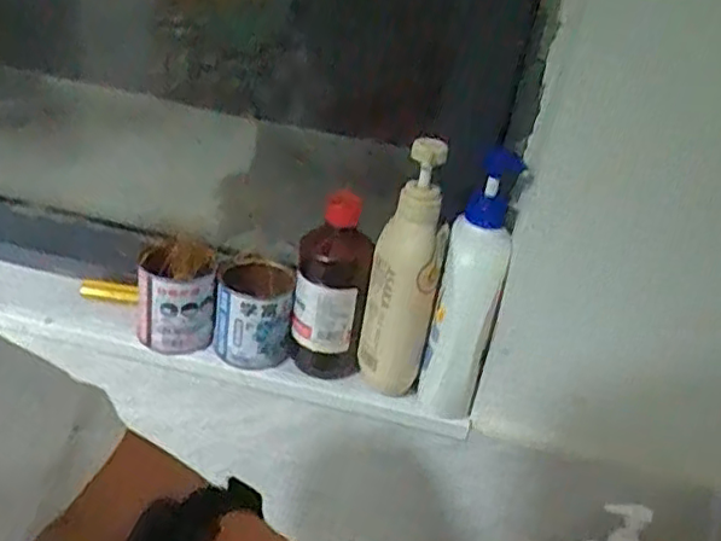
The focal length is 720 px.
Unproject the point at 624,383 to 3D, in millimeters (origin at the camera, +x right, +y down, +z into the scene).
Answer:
(236, 101, 641)

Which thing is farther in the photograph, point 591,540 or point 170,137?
point 170,137

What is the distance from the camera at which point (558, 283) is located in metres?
0.606

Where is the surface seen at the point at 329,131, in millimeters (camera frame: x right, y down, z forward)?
(-52, -229, 1181)

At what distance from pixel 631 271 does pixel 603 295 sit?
33 mm

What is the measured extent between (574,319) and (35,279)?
1.846ft

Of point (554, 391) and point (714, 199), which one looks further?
point (554, 391)

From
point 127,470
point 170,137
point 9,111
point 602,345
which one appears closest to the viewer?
point 127,470

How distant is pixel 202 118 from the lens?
1363mm

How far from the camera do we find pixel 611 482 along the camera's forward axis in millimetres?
656

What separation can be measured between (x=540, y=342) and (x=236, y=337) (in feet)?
0.908

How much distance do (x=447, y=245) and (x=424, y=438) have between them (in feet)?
0.614

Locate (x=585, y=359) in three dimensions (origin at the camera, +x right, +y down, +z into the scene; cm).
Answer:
(19.8, 7.8, 63.5)

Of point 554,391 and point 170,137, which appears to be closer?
point 554,391

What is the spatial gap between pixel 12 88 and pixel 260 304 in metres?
1.225

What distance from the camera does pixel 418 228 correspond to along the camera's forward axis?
1.982ft

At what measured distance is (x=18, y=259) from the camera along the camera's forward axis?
80.3 centimetres

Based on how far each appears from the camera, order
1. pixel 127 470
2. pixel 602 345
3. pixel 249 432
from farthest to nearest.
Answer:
pixel 249 432 > pixel 602 345 > pixel 127 470

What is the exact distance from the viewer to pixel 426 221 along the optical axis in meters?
0.604

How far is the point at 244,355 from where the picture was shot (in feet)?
2.228

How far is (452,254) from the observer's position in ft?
2.070

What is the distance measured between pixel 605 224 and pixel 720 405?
0.231 m

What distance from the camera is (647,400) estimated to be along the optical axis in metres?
0.646
